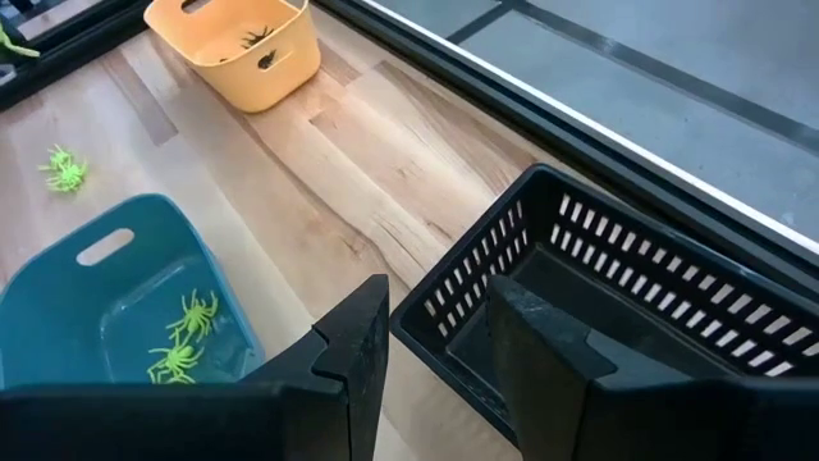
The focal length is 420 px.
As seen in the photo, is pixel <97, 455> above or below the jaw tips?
below
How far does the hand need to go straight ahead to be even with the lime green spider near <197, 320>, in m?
0.120 m
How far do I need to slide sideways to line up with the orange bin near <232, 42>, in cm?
left by 18.3 cm
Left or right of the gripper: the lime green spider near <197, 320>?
left
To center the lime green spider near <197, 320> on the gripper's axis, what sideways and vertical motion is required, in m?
left by 0.138 m; down by 0.086 m
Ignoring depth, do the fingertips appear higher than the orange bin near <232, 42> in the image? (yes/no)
no
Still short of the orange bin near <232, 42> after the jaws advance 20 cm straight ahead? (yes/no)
yes
